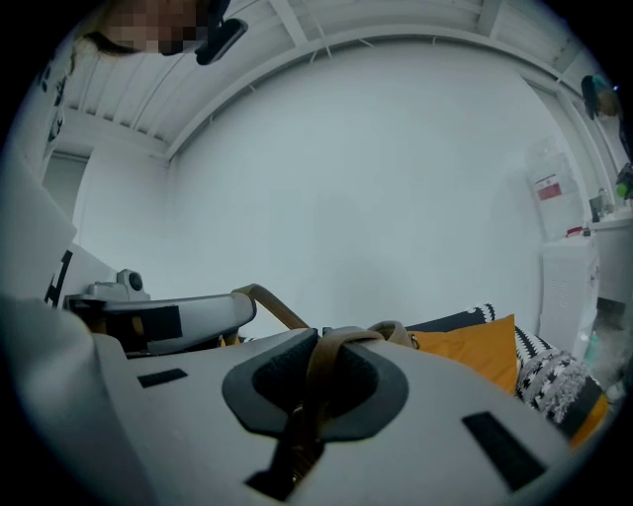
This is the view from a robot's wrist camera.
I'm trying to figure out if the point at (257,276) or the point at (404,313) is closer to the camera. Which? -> the point at (404,313)
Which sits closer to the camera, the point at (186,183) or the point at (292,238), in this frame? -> the point at (292,238)
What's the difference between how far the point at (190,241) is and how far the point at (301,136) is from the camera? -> 0.364 m
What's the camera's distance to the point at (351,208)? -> 0.726 m
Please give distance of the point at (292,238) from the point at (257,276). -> 0.339 m
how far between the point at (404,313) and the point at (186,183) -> 2.191 m
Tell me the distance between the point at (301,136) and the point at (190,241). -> 1.313 m
